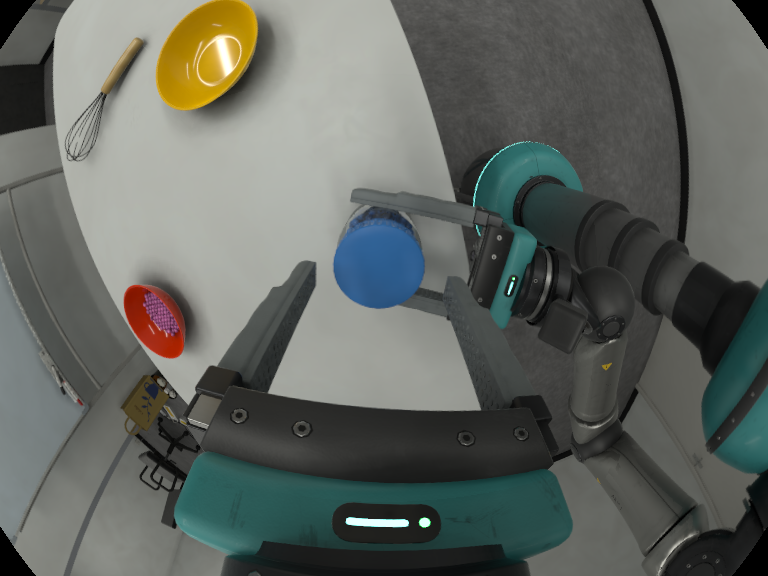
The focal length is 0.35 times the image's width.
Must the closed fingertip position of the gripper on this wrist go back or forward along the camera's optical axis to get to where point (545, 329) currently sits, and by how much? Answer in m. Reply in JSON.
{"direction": "back", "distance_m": 0.035}

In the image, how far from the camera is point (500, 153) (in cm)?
59.8

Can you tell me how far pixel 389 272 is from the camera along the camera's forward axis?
18.4 cm

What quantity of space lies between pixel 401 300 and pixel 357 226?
0.06 m

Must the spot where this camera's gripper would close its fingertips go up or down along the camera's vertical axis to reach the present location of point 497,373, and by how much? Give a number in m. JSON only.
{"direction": "down", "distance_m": 0.036}

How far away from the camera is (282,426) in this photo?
0.05m

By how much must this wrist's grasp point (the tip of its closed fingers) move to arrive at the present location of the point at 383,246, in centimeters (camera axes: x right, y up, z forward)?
(0.1, 2.2, 0.7)

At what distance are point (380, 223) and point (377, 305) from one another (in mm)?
59

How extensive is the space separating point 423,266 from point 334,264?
60 mm

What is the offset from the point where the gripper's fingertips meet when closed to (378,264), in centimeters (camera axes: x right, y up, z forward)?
(-0.2, 1.1, 1.3)

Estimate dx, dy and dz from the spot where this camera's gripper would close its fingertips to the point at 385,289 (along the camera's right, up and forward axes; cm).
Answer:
(0.3, -0.6, 2.2)

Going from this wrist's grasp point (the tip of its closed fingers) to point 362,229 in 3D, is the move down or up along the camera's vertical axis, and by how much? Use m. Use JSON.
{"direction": "up", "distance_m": 0.033}

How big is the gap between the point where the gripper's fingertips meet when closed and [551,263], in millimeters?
130

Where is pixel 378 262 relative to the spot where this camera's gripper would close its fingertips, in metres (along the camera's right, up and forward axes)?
(-0.002, 0.012, 0.012)

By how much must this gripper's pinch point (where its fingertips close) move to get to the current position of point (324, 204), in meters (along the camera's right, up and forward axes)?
(-0.062, 0.084, 0.108)

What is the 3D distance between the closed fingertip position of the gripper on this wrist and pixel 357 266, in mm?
23

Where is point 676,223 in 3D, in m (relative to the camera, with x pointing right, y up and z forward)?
(1.833, 0.404, 0.956)

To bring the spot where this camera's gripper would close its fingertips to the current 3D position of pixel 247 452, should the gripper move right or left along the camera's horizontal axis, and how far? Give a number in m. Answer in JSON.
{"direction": "left", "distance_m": 0.026}

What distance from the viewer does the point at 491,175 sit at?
1.987ft

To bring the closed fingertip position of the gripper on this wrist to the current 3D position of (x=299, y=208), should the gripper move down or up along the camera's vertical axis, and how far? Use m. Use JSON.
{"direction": "up", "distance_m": 0.082}
